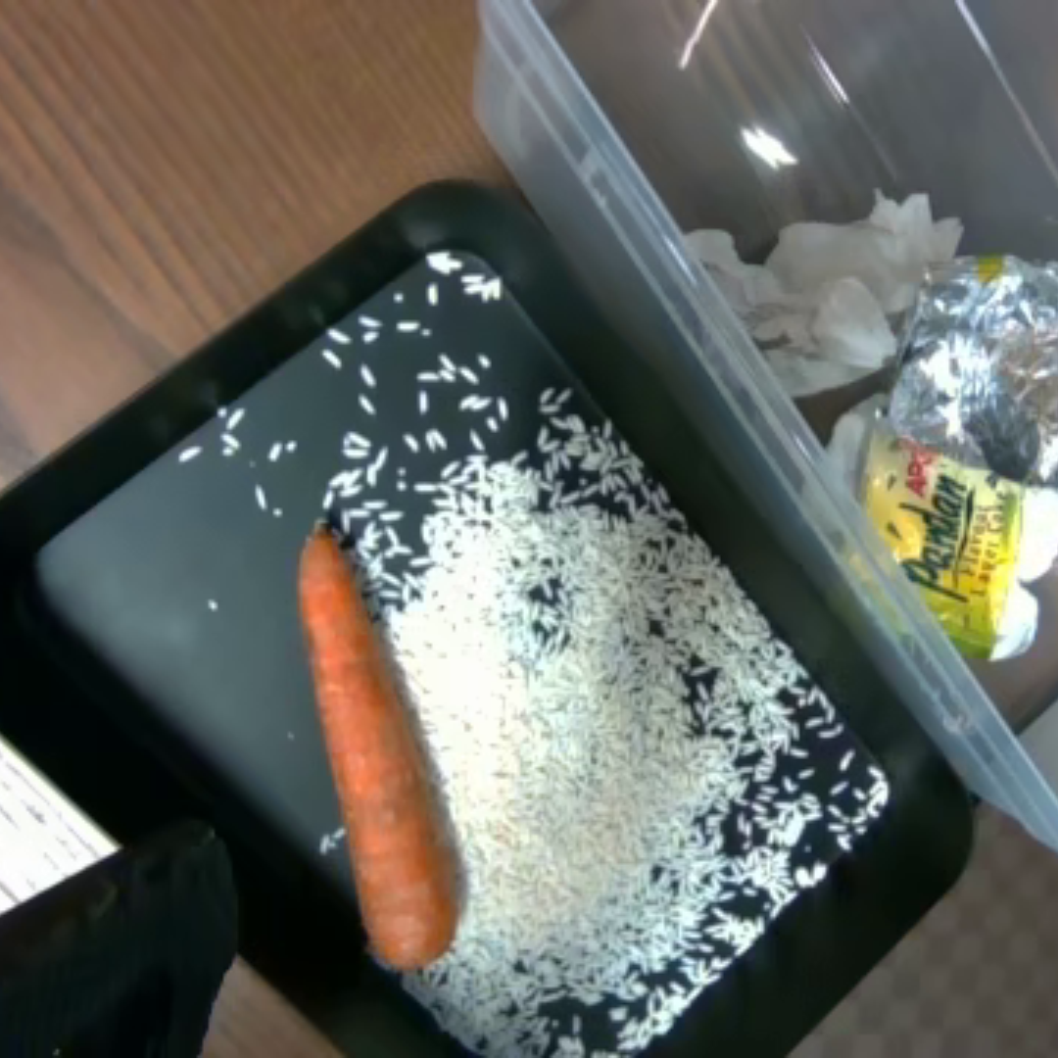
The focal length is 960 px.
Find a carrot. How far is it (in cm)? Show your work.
Pixel: (377, 759)
Endpoints: (331, 533), (424, 964)
Span in pixels = sqrt((424 - 331)^2 + (964 - 533)^2) = 441 px
Physical span ≈ 12.8 cm
Distance = focal length * physical span / span in pixels = 960 * 12.8 / 441 = 27.9 cm
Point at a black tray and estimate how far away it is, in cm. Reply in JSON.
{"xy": [116, 721], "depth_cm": 27.2}
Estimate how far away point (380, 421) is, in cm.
28.8
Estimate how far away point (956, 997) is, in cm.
36.2
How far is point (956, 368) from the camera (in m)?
0.286
